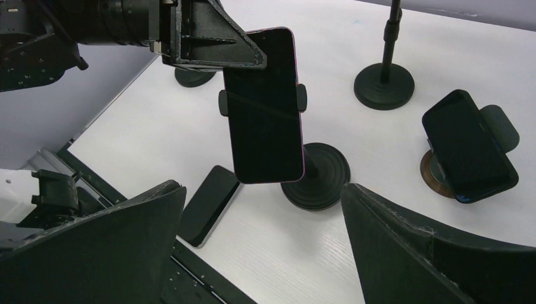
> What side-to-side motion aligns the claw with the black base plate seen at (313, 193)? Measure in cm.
Just about 8cm right.
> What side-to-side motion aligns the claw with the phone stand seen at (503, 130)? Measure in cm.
Just about 29cm right.
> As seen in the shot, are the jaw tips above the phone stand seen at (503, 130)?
No.
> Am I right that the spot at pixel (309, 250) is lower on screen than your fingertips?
Yes.
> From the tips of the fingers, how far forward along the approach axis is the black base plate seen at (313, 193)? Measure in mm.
Approximately 156mm.
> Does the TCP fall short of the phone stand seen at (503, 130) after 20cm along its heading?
no
